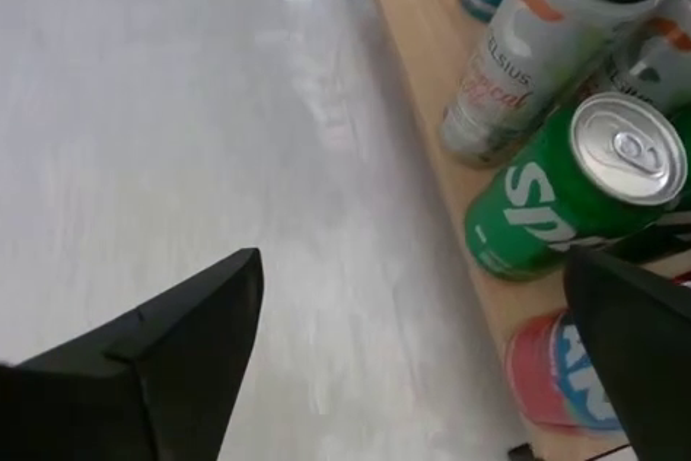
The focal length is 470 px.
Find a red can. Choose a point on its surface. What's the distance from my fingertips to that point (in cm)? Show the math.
Where the fingertips would meet: at (416, 279), depth: about 10.9 cm
Red can: at (554, 381), depth: about 22.5 cm
Forward = object depth - fingertip depth = 22.5 - 10.9 = 11.6 cm
Right of the fingertips: about 7.7 cm
Down from the fingertips: about 6.9 cm
Straight-line distance = sqrt(forward^2 + right^2 + down^2) = sqrt(11.6^2 + 7.7^2 + 6.9^2) = 15.5 cm
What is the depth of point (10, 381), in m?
0.04
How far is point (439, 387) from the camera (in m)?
0.31
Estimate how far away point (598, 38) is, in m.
0.21
